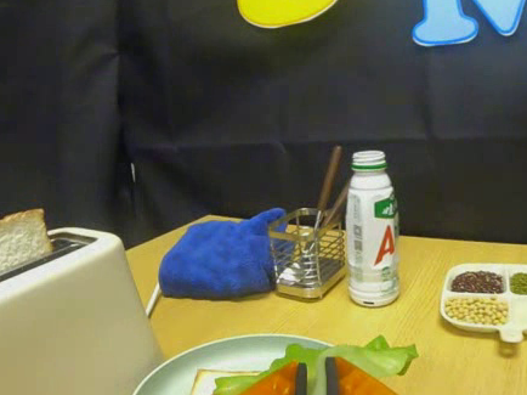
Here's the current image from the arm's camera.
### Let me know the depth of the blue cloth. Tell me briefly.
Maybe 50.9 cm.

